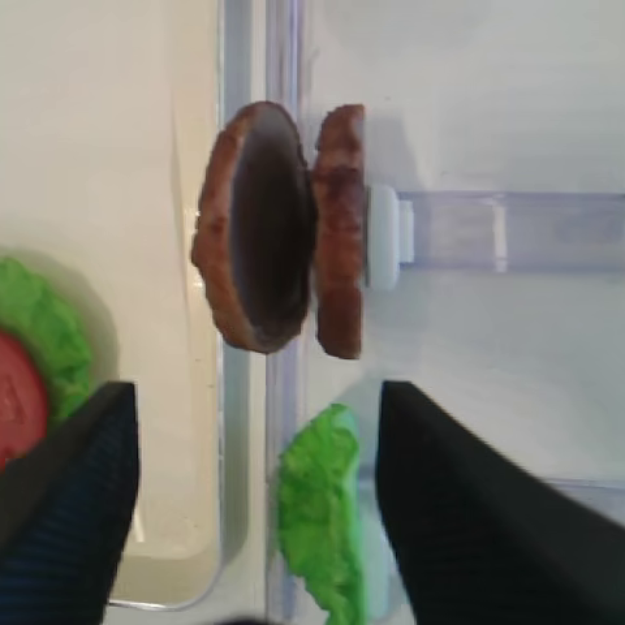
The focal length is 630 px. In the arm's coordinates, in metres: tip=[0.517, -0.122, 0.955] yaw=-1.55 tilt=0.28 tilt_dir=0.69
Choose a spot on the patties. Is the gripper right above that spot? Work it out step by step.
Patties: pixel (275, 248)
Spot straight below the gripper: (316, 299)
Gap right in the picture: about -0.014 m
Gap up in the picture: about 0.023 m
Picture right, in the arm's axes = (cos(yaw), sin(yaw)) = (cos(-1.55), sin(-1.55)) = (0.021, -1.000)
Picture up, in the arm's axes = (-sin(yaw), cos(yaw)) = (1.000, 0.021)
Move = gap right * picture right + gap up * picture up = -0.014 * (0.021, -1.000) + 0.023 * (1.000, 0.021) = (0.023, 0.014) m
Goal = tip + move = (0.517, -0.122) + (0.023, 0.014) = (0.540, -0.108) m
Distance to move = sqrt(0.023^2 + 0.014^2) = 0.027 m
Lined up (within 0.02 m)? 0.027 >= 0.02, so no
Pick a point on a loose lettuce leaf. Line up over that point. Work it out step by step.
Loose lettuce leaf: pixel (320, 520)
Spot straight below the gripper: (316, 299)
Gap right in the picture: about 0.004 m
Gap up in the picture: about -0.102 m
Picture right, in the arm's axes = (cos(yaw), sin(yaw)) = (cos(-1.55), sin(-1.55)) = (0.021, -1.000)
Picture up, in the arm's axes = (-sin(yaw), cos(yaw)) = (1.000, 0.021)
Move = gap right * picture right + gap up * picture up = 0.004 * (0.021, -1.000) + (-0.102) * (1.000, 0.021) = (-0.102, -0.006) m
Goal = tip + move = (0.517, -0.122) + (-0.102, -0.006) = (0.415, -0.128) m
Distance to move = sqrt((-0.102)^2 + (-0.006)^2) = 0.102 m
Already lined up (within 0.02 m)? 0.102 >= 0.02, so no
